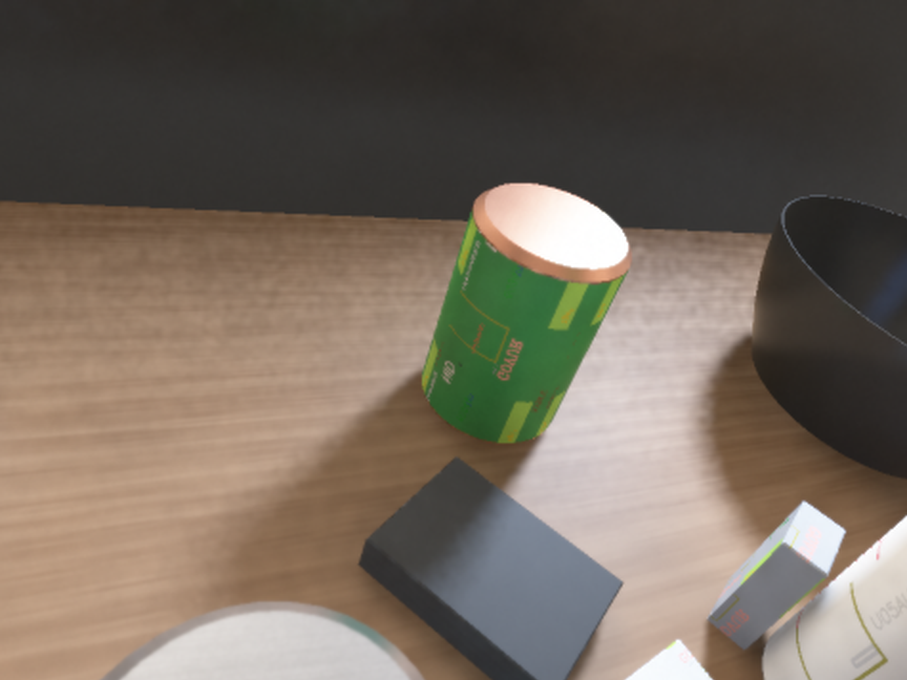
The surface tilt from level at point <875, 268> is 72 degrees.
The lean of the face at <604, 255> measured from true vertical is 89 degrees.
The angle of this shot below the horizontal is 39 degrees.
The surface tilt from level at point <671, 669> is 0 degrees.
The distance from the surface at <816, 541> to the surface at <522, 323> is 5.7 inches.
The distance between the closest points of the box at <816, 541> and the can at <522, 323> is 4.4 inches.
